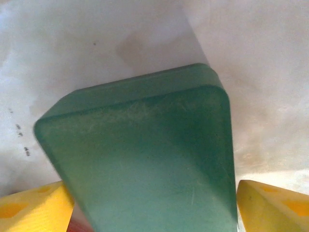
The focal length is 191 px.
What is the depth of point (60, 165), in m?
0.073
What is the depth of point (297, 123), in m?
0.084
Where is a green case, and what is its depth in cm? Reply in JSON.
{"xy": [145, 159], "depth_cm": 6.9}
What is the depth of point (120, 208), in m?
0.083
